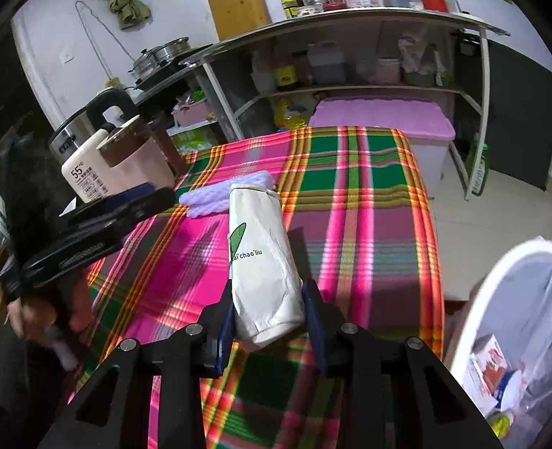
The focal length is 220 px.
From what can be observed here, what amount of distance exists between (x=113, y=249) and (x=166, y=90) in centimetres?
115.0

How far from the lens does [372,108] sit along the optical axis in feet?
2.346

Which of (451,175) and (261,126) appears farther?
(261,126)

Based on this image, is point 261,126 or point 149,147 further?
point 261,126

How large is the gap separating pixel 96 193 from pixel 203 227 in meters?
0.249

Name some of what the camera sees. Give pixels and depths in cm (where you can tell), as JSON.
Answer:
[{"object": "white trash bin", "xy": [505, 314]}, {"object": "plaid-covered desk", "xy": [360, 212], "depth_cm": 18.6}, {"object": "white paper bag", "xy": [262, 256], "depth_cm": 10.9}, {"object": "pink kettle", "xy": [137, 161], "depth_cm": 26.8}, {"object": "white foam net sleeve", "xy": [213, 200]}]

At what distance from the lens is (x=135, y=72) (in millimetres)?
974

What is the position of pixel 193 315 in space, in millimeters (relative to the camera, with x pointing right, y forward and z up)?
(-69, 168, -76)

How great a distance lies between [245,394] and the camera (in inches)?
4.54

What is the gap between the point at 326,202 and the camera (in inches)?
8.12

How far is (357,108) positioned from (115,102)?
0.800m

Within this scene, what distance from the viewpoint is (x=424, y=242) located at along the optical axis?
0.482 ft

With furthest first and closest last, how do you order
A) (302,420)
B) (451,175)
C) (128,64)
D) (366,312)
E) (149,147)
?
(128,64), (451,175), (149,147), (366,312), (302,420)

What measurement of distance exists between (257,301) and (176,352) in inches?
1.80

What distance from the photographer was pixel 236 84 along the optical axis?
2.836ft

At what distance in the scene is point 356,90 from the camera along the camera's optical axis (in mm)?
819

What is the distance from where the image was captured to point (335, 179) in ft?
0.737

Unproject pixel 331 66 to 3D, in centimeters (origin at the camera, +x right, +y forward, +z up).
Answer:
(24.5, 77.0, 68.1)
